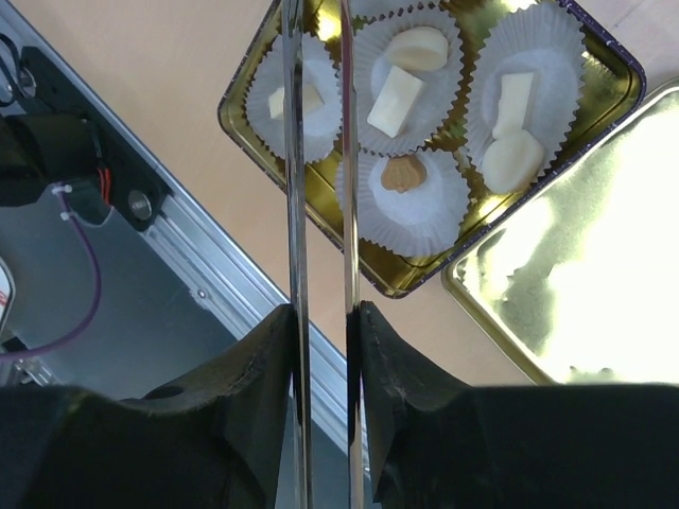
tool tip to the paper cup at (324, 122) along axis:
15.5 centimeters
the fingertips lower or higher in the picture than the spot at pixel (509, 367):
higher
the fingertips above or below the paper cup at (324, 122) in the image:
below
